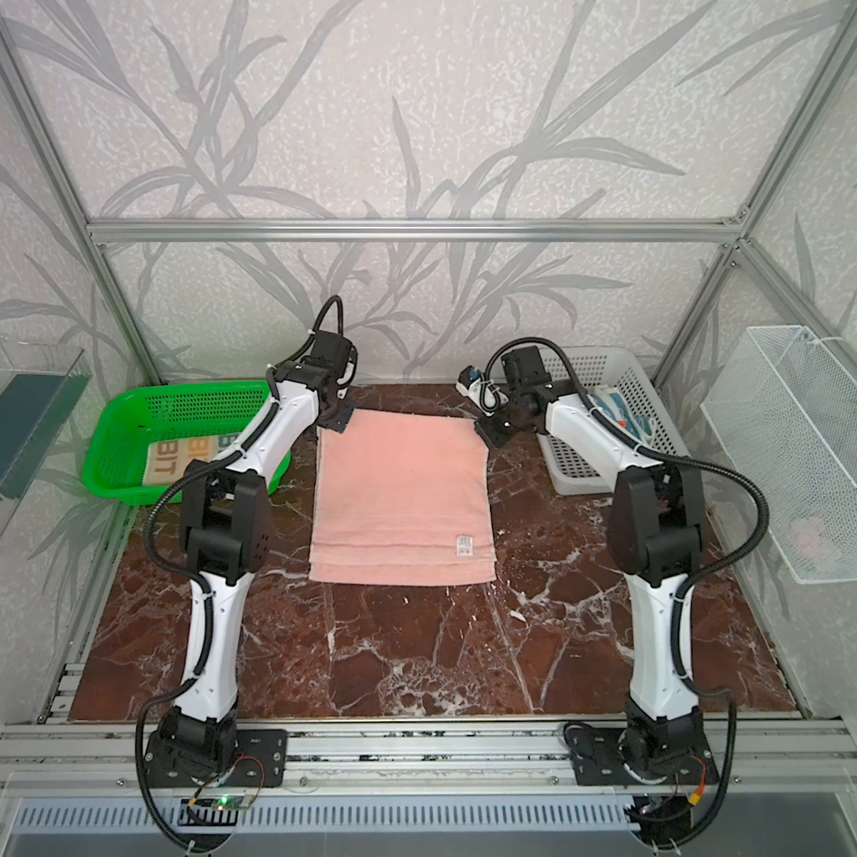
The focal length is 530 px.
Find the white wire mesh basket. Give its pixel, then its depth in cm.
(815, 493), 80.7 cm
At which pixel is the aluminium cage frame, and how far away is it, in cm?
(103, 234), 95.5 cm
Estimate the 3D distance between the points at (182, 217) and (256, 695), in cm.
83.5
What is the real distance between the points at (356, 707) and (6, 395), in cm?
70.1
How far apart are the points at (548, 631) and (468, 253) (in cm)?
71.1
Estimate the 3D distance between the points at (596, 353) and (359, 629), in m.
0.781
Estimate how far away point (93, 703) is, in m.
0.805
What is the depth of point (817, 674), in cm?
83.8
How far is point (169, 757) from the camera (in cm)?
74.8
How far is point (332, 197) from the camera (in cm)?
94.1
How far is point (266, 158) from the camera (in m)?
0.892
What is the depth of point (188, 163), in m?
0.892
